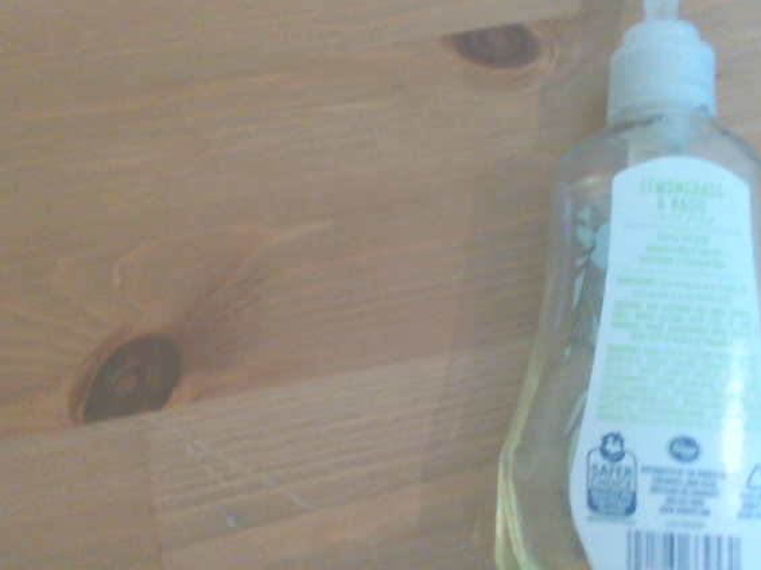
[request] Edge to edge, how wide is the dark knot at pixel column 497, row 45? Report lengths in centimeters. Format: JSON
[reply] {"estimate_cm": 1.3}
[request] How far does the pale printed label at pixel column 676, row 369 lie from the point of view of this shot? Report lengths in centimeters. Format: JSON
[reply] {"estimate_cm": 17.6}
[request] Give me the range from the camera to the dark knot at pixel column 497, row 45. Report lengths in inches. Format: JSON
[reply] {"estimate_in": 9.5}
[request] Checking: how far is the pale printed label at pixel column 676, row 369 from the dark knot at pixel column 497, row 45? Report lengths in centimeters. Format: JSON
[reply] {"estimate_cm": 11.4}
